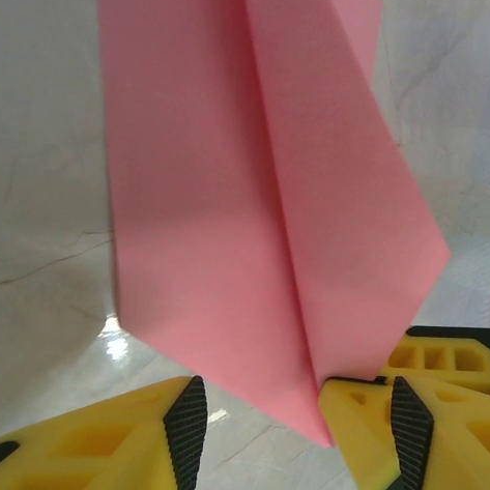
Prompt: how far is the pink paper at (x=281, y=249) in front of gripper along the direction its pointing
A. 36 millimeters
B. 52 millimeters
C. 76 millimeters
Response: B

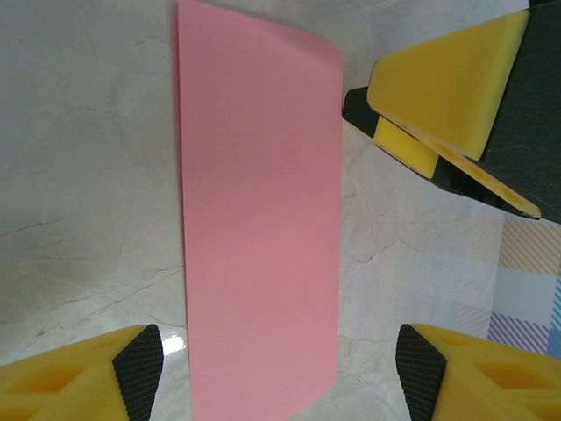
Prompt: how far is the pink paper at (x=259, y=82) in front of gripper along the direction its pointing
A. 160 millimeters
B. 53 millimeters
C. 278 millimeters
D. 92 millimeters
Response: D

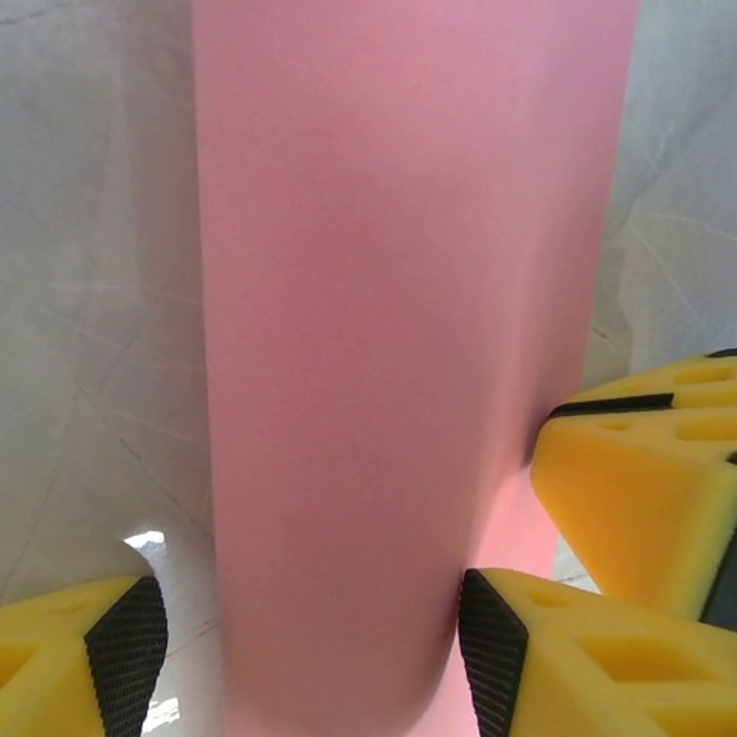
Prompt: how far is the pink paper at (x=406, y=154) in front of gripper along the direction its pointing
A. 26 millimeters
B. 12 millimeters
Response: B

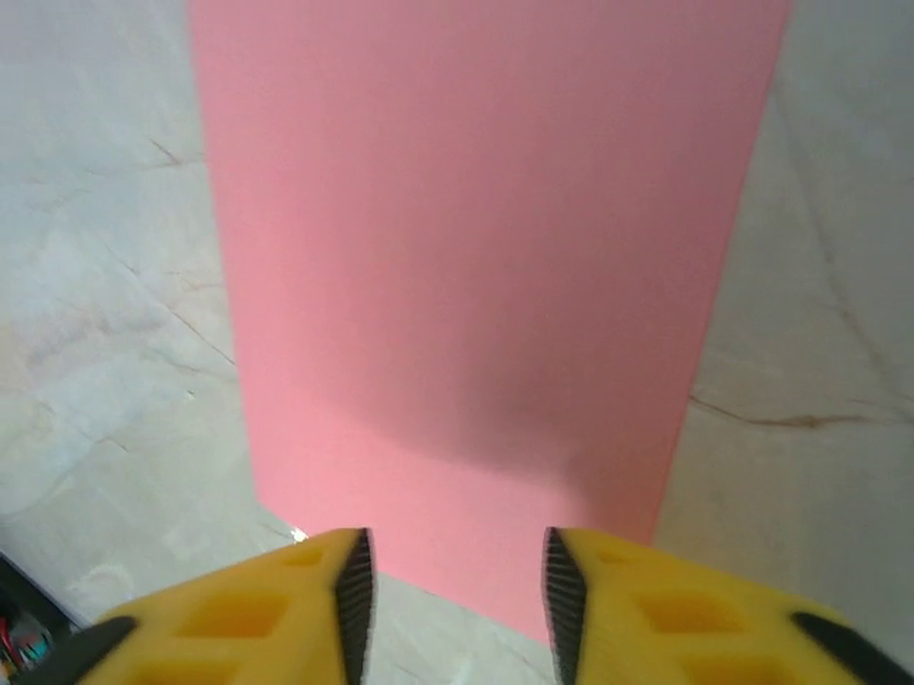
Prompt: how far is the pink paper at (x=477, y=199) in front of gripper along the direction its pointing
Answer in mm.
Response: 19 millimeters

